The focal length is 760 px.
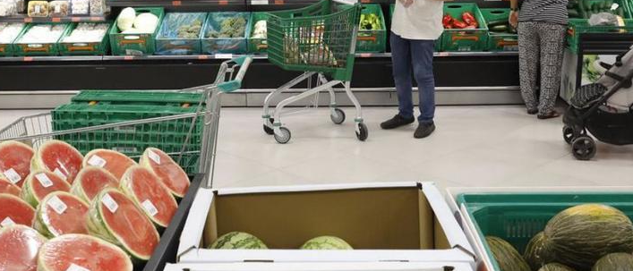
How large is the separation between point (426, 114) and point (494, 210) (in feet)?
12.1

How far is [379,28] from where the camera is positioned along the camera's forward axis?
6548 mm

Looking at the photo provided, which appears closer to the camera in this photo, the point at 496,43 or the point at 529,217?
the point at 529,217

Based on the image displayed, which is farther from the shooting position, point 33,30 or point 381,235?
point 33,30

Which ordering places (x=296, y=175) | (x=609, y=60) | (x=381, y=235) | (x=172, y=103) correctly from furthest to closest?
(x=609, y=60) → (x=296, y=175) → (x=172, y=103) → (x=381, y=235)

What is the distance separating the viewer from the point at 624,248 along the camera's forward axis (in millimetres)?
1817

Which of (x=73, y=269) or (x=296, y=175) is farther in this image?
(x=296, y=175)

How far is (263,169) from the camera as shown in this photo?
16.1 feet

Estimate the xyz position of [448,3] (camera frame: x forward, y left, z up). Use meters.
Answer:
(6.67, -1.15, 1.16)

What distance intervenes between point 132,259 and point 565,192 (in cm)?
113

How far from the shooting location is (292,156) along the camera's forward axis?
204 inches

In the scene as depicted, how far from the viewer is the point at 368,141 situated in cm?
555

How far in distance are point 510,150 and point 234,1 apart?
270 cm

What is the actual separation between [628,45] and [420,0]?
1713mm

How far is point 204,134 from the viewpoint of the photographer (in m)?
2.58

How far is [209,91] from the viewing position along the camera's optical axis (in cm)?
275

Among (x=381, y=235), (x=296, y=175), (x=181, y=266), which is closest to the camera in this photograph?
(x=181, y=266)

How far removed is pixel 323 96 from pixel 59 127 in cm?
374

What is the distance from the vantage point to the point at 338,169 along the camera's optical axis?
4909mm

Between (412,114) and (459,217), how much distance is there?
3.99 metres

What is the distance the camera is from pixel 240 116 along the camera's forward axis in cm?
627

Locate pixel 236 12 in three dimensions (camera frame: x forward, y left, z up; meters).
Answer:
(6.76, 0.71, 1.11)

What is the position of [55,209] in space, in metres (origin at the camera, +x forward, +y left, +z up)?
(1.82, 0.63, -0.18)
